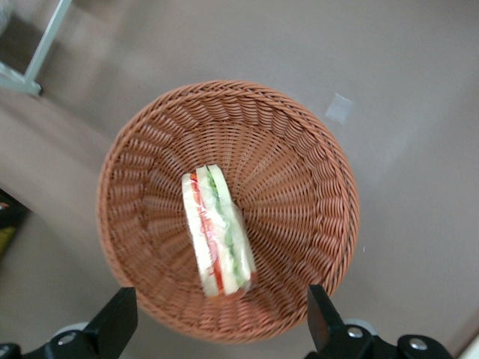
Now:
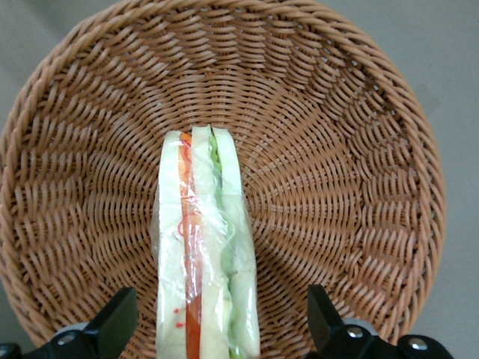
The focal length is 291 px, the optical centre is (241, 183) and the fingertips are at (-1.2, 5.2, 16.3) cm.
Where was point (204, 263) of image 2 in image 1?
[217, 243]
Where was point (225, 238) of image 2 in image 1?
[225, 229]
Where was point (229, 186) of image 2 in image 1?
[223, 200]
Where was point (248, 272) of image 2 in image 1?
[239, 242]
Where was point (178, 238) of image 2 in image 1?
[202, 234]
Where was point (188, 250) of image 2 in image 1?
[207, 239]
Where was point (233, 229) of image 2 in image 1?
[228, 223]
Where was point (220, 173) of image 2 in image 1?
[217, 194]
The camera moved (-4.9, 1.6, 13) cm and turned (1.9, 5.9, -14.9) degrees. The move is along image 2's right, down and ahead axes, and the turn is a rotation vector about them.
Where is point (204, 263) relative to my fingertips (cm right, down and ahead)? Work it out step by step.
Match in image 1: (217, 243)
Lens distortion: small
Without the rotation = (217, 243) rotated by (-1.9, -5.9, 14.9) degrees = (170, 242)
Disparity in x = 170 - 204 = -34 px
Pixels from centre = 170 - 241 = -71 px
Depth = (focal length * move right - pixels from centre * move ahead) / disparity = (291 * (-4.9) - (-71) * 13) / (-34) = (-1425.9 - (-923)) / (-34) = -502.9 / (-34) = 14.8 cm
Right of the camera = (x - centre x) * depth / focal length = (204 - 241) * 14.8 / 291 = -1.9 cm
Down from the camera = (y - centre y) * depth / focal length = (263 - 183) * 14.8 / 291 = 4.1 cm
Offset = (right, down, depth) - fingertips = (-1.9, 4.1, 14.8) - (-1.2, 5.2, 16.3) = (-0.7, -1.1, -1.5) cm
Between the fingers? maybe
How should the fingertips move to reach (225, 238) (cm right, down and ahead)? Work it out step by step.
Match in image 1: (225, 229)
Lens distortion: small
Without the rotation = (225, 229) rotated by (-1.9, -5.9, 14.9) degrees = (182, 230)
Disparity in x = 182 - 225 = -43 px
Pixels from centre = 182 - 241 = -59 px
Depth = (focal length * move right - pixels from centre * move ahead) / disparity = (291 * (-4.9) - (-59) * 13) / (-43) = (-1425.9 - (-767)) / (-43) = -658.9 / (-43) = 15.3 cm
Right of the camera = (x - centre x) * depth / focal length = (225 - 241) * 15.3 / 291 = -0.8 cm
Down from the camera = (y - centre y) * depth / focal length = (238 - 183) * 15.3 / 291 = 2.9 cm
Offset = (right, down, depth) - fingertips = (-0.8, 2.9, 15.3) - (-1.2, 5.2, 16.3) = (0.4, -2.3, -1.0) cm
Between the fingers? no
